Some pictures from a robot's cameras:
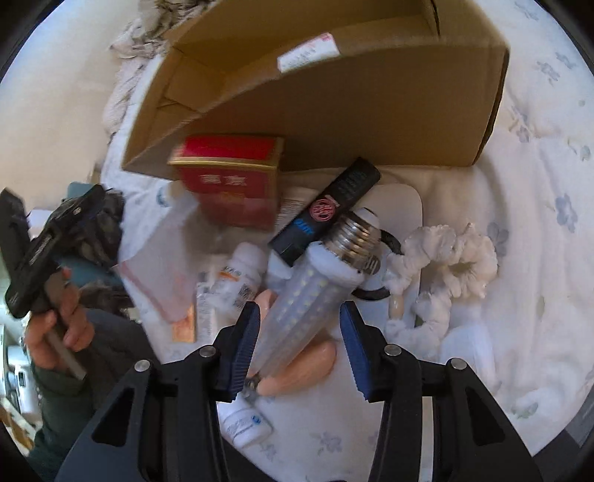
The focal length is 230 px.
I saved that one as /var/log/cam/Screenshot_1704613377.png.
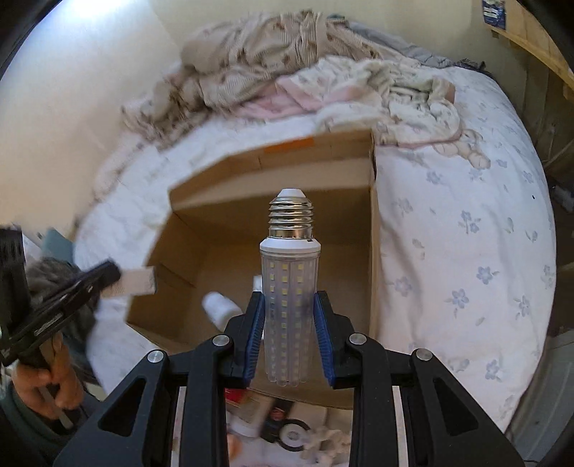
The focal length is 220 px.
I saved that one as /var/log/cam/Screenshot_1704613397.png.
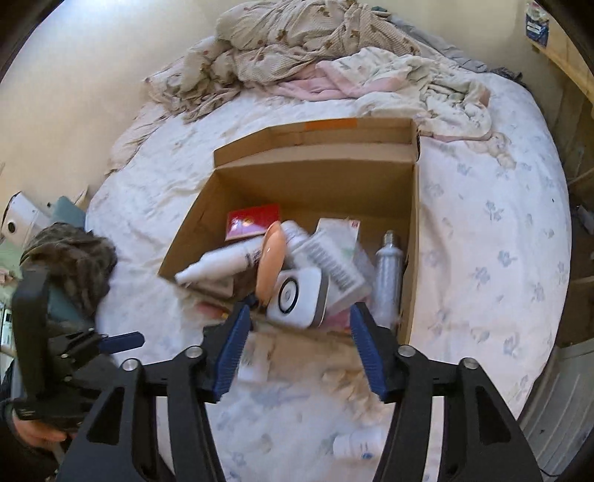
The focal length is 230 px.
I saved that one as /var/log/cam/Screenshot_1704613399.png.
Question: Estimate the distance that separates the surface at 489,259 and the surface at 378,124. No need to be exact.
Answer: 0.26 meters.

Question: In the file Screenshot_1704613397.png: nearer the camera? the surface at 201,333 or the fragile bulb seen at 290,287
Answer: The fragile bulb seen at 290,287.

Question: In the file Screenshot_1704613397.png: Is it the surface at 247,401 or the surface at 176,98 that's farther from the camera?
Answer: The surface at 176,98.

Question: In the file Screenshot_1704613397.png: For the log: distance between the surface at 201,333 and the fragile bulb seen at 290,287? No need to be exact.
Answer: 0.23 meters.

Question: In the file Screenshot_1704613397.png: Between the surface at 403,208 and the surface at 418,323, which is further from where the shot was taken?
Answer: The surface at 403,208.

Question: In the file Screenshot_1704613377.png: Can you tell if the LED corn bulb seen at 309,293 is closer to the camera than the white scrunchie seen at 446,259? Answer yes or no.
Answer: No.

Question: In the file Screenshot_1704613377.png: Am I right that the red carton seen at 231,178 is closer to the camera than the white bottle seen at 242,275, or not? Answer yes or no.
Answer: Yes.

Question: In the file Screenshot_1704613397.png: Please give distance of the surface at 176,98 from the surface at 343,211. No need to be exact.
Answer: 0.93 meters.

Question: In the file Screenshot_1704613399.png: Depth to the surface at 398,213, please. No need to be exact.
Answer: 0.28 meters.

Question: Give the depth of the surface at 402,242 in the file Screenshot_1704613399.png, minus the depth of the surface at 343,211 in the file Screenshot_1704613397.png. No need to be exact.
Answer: 0.04 meters.

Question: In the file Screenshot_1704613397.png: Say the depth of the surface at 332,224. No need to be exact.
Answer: 0.25 meters.

